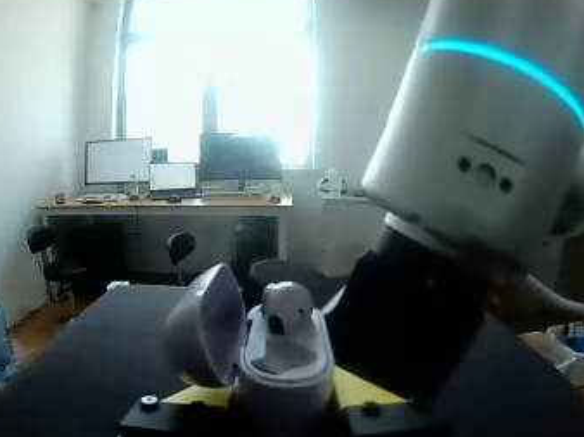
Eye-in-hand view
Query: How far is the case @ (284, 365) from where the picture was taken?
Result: 0.090 meters, roughly.
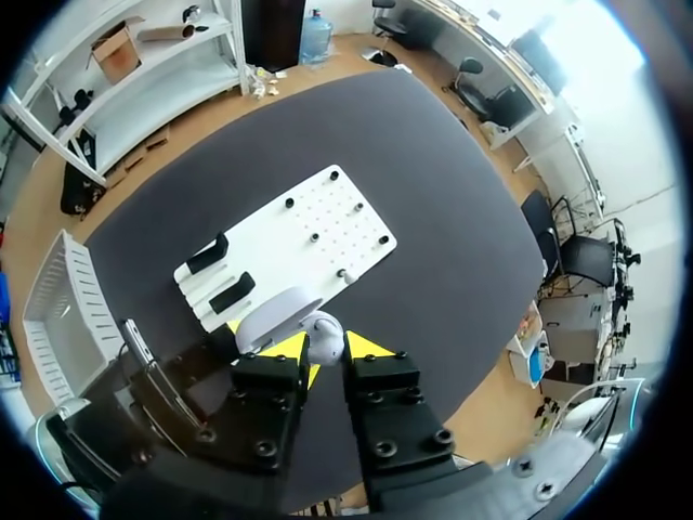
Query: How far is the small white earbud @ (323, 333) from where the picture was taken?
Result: 0.111 meters, roughly.
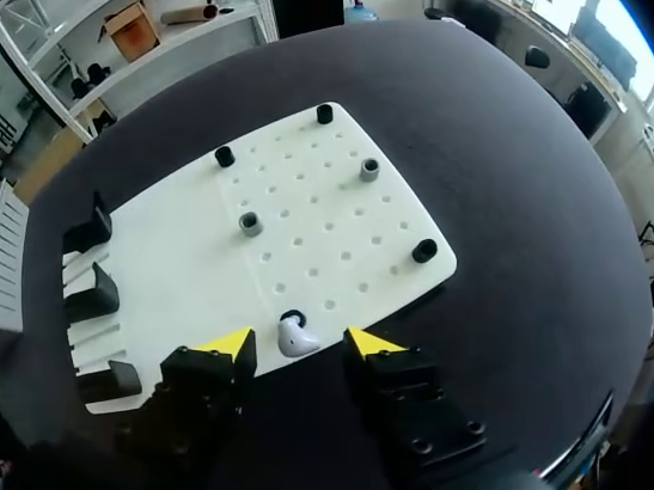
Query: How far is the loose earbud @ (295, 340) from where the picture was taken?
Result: 0.095 meters, roughly.
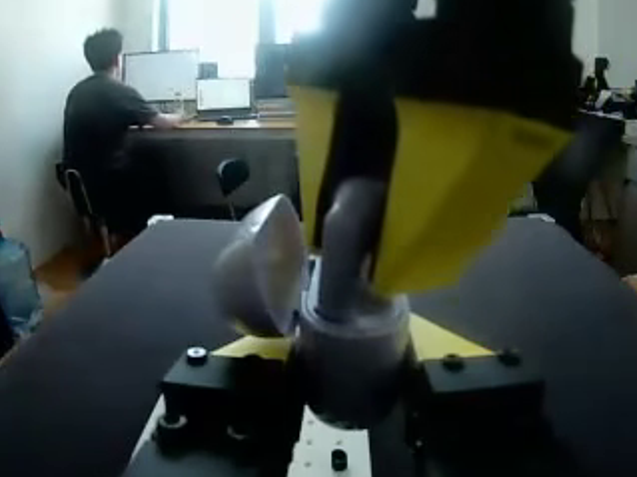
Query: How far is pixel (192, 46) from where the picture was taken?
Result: 2.609 meters, roughly.
